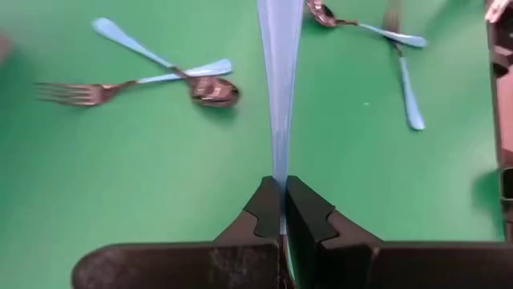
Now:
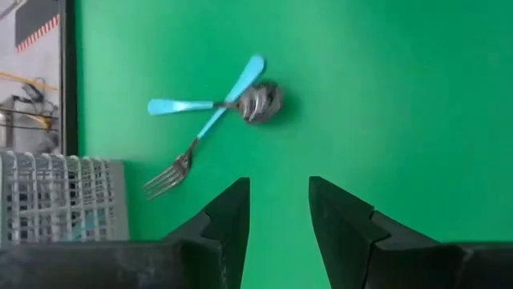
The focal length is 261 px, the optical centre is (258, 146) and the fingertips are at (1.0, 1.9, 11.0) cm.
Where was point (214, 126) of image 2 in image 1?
[158, 82]
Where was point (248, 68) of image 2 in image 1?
[218, 63]
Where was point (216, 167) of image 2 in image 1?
[136, 115]
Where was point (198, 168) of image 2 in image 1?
[115, 105]
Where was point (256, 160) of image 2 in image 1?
[184, 131]
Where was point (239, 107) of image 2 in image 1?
[189, 82]
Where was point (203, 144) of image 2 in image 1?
[136, 89]
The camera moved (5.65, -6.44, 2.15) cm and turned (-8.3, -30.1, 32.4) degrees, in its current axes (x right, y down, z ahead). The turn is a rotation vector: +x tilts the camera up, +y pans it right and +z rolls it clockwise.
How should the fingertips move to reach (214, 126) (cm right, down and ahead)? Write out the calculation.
Same point in image 1: (158, 82)
Lens distortion: small
Without the rotation = (158, 82) rotated by (8.3, 30.1, -32.4) degrees = (264, 73)
Parallax in y = 73 - 126 = -53 px
Pixels from centre = 73 - 146 = -73 px
Depth = (focal length * move down - pixels from centre * move ahead) / parallax = (261 * (-6.44) - (-73) * 2.15) / (-53) = (-1680.84 - (-156.95)) / (-53) = -1523.89 / (-53) = 28.8 cm
Right of the camera = (x - centre x) * depth / focal length = (214 - 258) * 28.8 / 261 = -4.9 cm
Down from the camera = (y - centre y) * depth / focal length = (126 - 146) * 28.8 / 261 = -2.2 cm
From the fingertips = (right, down, depth) - fingertips = (-4.9, -2.2, 28.8) - (1.0, 1.9, 11.0) = (-5.9, -4.1, 17.8) cm
Between the fingers? no
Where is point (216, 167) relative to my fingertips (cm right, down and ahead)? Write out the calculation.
Same point in image 1: (136, 115)
Lens distortion: small
Without the rotation = (136, 115) rotated by (8.3, 30.1, -32.4) degrees = (266, 110)
Parallax in y = 110 - 167 = -57 px
Pixels from centre = 110 - 146 = -36 px
Depth = (focal length * move down - pixels from centre * move ahead) / parallax = (261 * (-6.44) - (-36) * 2.15) / (-57) = (-1680.84 - (-77.4)) / (-57) = -1603.44 / (-57) = 28.1 cm
Right of the camera = (x - centre x) * depth / focal length = (216 - 258) * 28.1 / 261 = -4.5 cm
Down from the camera = (y - centre y) * depth / focal length = (167 - 146) * 28.1 / 261 = 2.3 cm
From the fingertips = (right, down, depth) - fingertips = (-4.5, 2.3, 28.1) - (1.0, 1.9, 11.0) = (-5.5, 0.4, 17.1) cm
Between the fingers? no
